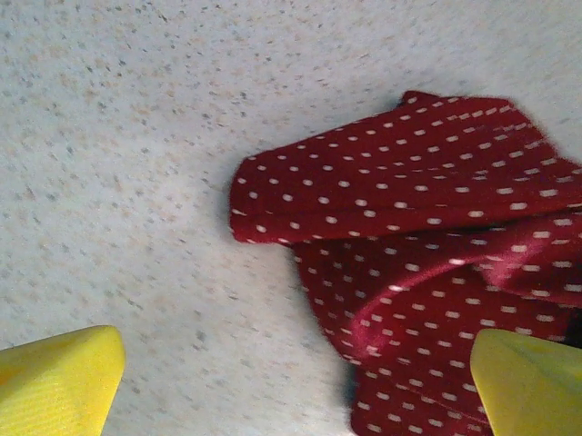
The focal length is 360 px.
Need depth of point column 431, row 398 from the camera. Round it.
~7 inches.
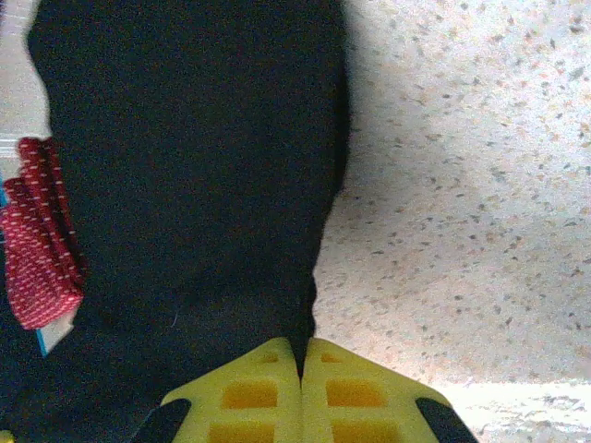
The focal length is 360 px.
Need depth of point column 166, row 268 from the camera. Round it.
~10 inches.
